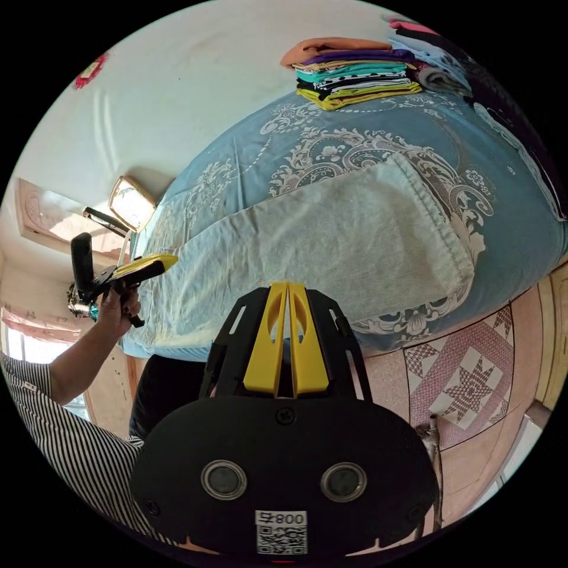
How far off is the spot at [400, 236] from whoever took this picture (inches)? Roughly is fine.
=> 11
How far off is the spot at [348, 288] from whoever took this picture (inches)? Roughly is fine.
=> 12
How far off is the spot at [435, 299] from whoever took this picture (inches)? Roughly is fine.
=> 9
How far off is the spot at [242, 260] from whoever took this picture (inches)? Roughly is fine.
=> 17
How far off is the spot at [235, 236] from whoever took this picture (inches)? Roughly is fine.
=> 18
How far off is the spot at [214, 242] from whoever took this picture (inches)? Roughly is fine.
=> 19
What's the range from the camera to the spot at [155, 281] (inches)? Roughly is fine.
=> 29
